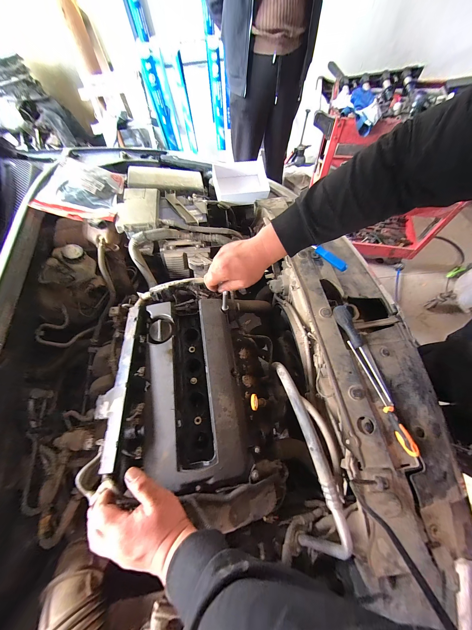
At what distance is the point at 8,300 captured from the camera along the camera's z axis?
0.44 m

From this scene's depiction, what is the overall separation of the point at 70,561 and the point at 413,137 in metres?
0.80

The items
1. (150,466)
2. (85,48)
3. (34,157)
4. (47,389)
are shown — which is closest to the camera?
(150,466)

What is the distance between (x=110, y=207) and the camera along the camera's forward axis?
0.63m

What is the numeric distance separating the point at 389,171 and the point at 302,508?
81.3 cm

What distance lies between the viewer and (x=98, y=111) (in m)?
1.35

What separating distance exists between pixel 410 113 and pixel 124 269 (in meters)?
1.29

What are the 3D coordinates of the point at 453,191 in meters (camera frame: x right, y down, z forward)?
(0.268, -0.152, 0.258)

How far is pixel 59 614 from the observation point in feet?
0.98

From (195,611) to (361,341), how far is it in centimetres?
48.5

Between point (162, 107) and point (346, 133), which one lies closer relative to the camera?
point (346, 133)

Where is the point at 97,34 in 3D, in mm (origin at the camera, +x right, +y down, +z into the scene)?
(-804, -1619, 1210)

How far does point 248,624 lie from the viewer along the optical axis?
203 millimetres

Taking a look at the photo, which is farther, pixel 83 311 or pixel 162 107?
pixel 162 107

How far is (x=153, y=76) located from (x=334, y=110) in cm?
106.8

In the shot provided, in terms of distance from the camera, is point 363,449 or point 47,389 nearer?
point 363,449

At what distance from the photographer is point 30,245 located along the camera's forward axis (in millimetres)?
523

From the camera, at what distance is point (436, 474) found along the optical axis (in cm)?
37.0

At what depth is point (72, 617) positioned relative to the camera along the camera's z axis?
0.30 metres

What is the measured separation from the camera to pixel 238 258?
40.1cm

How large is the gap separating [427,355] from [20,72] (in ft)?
8.25

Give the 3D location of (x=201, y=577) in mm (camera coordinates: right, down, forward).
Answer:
(-41, 313, 250)

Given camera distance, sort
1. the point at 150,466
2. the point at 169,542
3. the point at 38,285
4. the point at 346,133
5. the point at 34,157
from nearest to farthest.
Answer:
the point at 169,542, the point at 150,466, the point at 38,285, the point at 34,157, the point at 346,133
